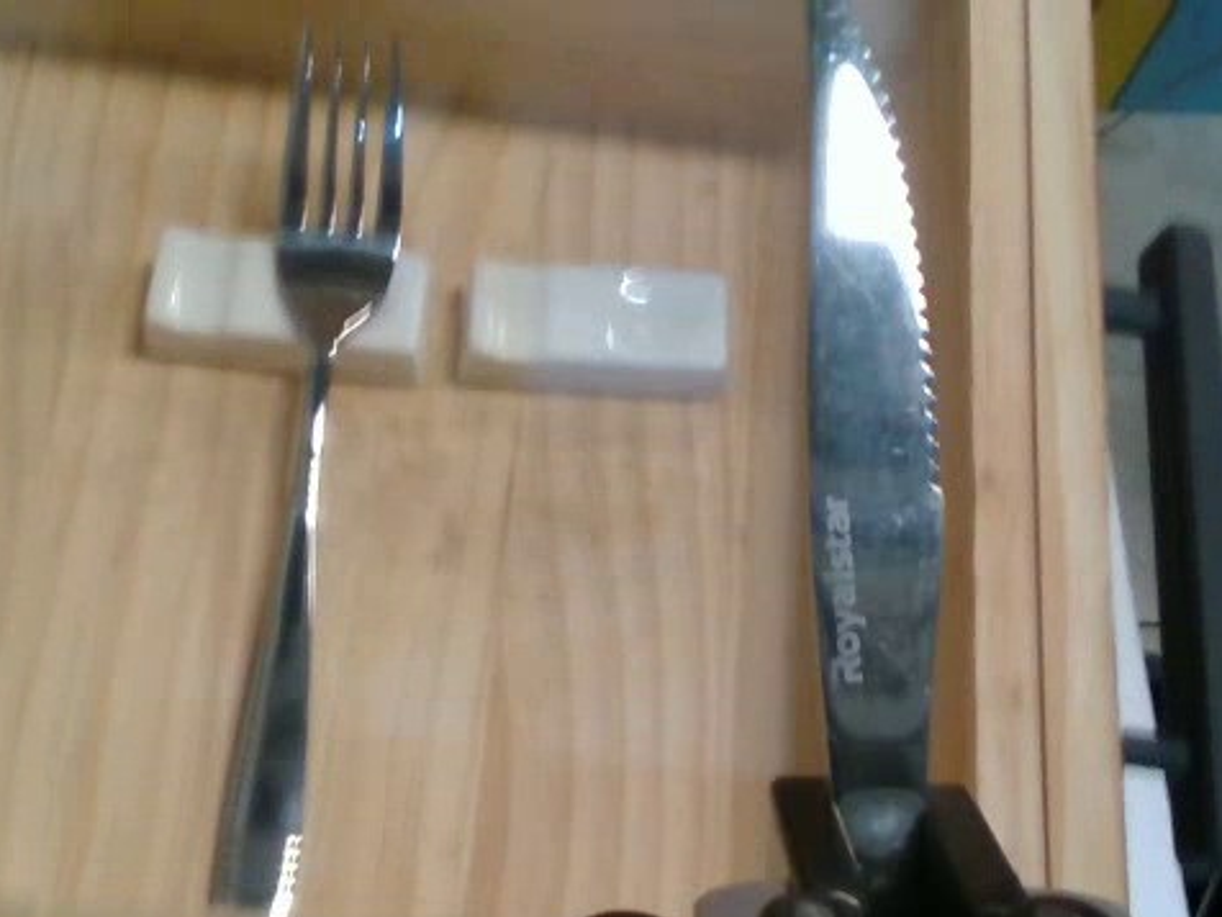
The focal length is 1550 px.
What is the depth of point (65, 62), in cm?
46.3
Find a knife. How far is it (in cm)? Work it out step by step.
Location: (876, 491)
Edges: (808, 401), (932, 398)
Apparent size = sqrt((932 - 808)^2 + (401 - 398)^2) = 124 px
Physical size ≈ 1.4 cm
Depth = focal length * physical size / apparent size = 1550 * 1.4 / 124 = 17.5 cm
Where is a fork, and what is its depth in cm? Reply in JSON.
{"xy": [299, 594], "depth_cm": 41.1}
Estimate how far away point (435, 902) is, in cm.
38.7
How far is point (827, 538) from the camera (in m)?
0.18
